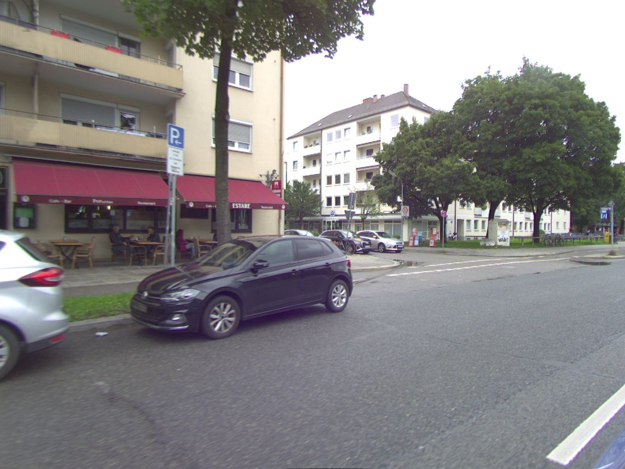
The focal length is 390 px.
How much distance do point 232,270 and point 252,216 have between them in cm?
1242

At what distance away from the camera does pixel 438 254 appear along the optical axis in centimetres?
2413

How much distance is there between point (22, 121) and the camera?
12.4 m

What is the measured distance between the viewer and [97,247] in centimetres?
1418

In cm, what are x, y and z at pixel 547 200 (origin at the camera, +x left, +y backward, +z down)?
(-2098, -3368, -291)

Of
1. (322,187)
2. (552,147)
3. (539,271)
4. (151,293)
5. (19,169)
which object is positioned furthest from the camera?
(322,187)

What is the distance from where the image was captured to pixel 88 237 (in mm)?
13983

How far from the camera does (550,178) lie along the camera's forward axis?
27661 mm

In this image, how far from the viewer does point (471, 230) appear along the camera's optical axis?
5284 centimetres

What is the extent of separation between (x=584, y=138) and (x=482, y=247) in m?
10.8

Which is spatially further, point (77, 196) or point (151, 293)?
point (77, 196)

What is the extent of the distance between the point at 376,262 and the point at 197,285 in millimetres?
12734

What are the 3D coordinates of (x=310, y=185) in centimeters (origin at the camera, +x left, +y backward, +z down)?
(15, -5181, -625)

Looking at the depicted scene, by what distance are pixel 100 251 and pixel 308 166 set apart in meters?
47.3

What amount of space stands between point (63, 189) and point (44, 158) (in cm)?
208

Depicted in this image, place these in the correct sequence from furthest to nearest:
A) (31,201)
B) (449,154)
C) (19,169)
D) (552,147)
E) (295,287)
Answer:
(449,154), (552,147), (19,169), (31,201), (295,287)

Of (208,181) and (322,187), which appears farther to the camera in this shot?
(322,187)

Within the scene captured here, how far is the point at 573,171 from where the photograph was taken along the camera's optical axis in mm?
28625

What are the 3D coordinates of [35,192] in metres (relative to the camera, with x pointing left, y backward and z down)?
(7.68, -11.14, -1.14)

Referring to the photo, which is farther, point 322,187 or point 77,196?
point 322,187

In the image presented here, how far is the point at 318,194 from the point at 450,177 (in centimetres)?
2587

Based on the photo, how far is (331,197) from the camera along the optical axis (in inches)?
2126

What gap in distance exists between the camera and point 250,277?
19.4ft
